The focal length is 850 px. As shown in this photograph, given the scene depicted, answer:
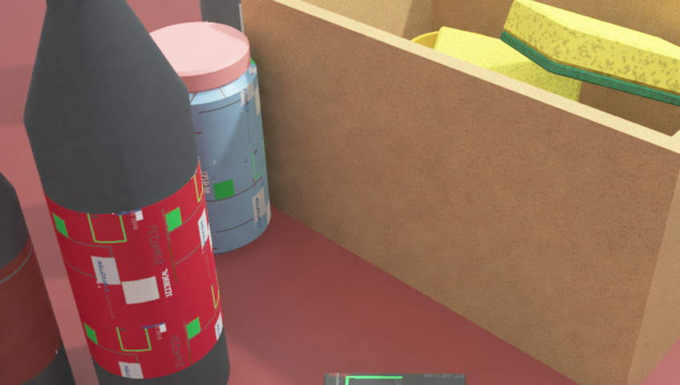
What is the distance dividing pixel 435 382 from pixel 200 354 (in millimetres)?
128

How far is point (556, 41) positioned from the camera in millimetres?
462

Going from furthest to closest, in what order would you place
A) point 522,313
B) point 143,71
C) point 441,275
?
point 441,275, point 522,313, point 143,71

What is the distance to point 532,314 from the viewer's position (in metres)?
0.493

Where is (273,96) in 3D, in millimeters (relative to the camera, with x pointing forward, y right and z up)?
(576, -45, 65)

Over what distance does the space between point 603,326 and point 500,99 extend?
5.34 inches

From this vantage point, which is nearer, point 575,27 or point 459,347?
point 575,27

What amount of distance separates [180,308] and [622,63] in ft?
0.901

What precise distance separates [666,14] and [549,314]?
8.70 inches

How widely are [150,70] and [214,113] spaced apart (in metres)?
0.152

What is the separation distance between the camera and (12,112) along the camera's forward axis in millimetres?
767

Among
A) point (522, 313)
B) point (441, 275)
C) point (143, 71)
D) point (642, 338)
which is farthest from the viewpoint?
point (441, 275)

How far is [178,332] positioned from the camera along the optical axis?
0.441m

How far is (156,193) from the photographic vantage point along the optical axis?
0.391m

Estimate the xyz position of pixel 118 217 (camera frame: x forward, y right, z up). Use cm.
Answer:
(38.9, -10.2, -1.2)

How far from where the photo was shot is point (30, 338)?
444 mm

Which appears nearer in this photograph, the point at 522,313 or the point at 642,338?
the point at 642,338

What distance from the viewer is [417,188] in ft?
1.688

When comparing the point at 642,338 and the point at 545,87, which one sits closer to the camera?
the point at 642,338

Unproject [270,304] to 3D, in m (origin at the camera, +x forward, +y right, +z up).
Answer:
(0.553, -0.045, -0.073)

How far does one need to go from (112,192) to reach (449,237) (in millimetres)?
216

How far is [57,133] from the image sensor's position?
0.368 m

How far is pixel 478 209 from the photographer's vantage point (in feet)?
1.592
